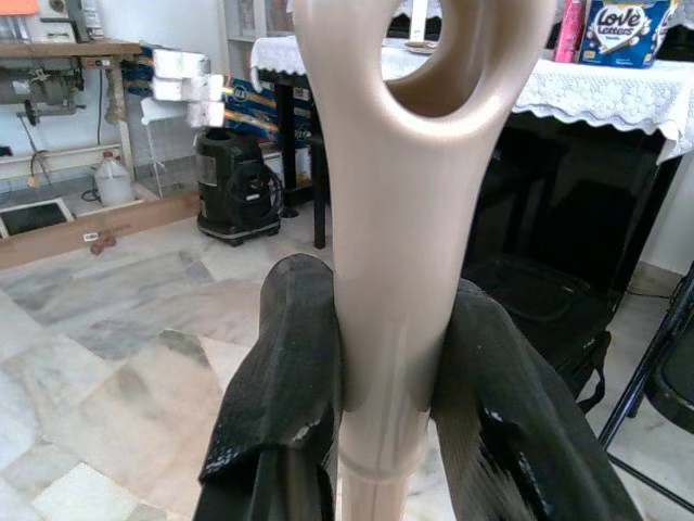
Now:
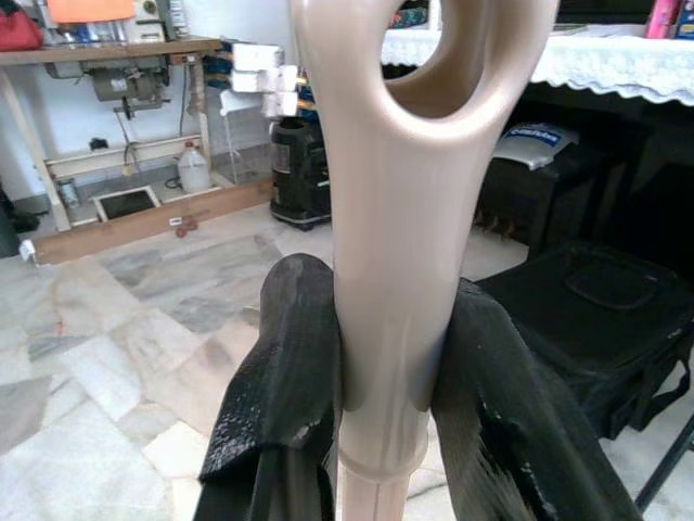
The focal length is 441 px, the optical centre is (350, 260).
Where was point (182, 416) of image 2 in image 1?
[85, 457]
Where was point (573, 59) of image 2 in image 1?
hidden
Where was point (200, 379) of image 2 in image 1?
[109, 412]
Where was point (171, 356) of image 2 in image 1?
[76, 388]
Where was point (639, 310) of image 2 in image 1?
[557, 322]
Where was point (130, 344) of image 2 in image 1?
[27, 377]
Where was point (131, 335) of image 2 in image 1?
[29, 366]
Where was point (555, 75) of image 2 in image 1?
hidden
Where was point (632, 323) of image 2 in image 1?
[552, 335]
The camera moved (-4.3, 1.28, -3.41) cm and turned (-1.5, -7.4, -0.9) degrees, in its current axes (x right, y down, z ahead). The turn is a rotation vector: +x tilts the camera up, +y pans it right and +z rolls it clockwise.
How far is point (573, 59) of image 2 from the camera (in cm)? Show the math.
In image 1: hidden, so can't triangulate
Depth by eye ≈ 102.3 cm
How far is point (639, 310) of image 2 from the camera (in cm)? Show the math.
In image 1: (557, 322)
Lens distortion: small
With the camera's turn undone = (557, 322) rotated by (1.5, 7.4, 0.9) degrees = (629, 318)
Shift in x = 629 - 639 = -10 px
Pixels from centre = 629 - 350 = 279 px
Depth = (focal length * move right - pixels from centre * move ahead) / shift = (441 * (-4.3) - 279 * (-3.41)) / (-10) = (-1896.3 - (-951.39)) / (-10) = -944.91 / (-10) = 94.5 cm
